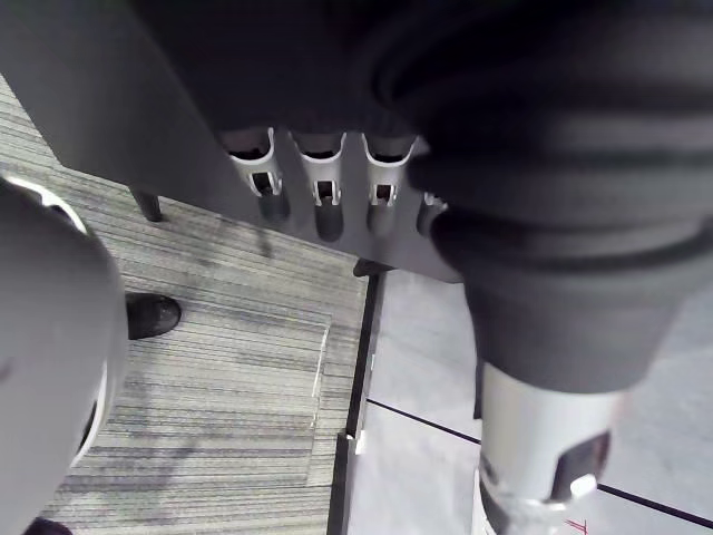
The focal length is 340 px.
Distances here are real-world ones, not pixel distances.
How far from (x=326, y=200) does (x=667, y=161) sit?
0.126m

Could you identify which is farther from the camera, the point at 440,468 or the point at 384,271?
the point at 384,271

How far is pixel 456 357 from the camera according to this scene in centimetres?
47.8

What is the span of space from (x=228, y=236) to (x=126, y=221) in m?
0.147

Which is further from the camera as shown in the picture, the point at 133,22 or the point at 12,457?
the point at 133,22

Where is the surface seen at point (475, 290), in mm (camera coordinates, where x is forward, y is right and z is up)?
(66, 22, -2)

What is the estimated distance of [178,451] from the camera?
525 mm

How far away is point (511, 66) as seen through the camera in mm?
45

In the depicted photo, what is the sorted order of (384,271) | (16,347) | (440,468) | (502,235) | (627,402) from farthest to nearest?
(384,271) > (440,468) > (627,402) > (16,347) > (502,235)

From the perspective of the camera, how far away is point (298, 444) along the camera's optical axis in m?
0.620

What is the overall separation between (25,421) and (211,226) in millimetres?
484

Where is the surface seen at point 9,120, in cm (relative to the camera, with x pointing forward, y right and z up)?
(46.1, -49.6, 21.8)

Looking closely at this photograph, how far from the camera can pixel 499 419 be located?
79mm

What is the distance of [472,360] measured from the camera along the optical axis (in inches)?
17.84

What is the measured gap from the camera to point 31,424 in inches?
5.34

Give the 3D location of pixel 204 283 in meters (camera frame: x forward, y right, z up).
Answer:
(0.563, -0.268, -0.010)

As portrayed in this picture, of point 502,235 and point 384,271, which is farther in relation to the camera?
point 384,271

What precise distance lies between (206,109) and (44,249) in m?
0.110

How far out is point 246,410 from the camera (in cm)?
58.0

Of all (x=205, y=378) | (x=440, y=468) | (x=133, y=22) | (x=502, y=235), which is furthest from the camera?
(x=205, y=378)

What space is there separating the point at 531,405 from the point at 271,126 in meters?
0.088

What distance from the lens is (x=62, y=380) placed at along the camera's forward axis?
144 mm

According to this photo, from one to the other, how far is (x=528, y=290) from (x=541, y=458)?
0.048m
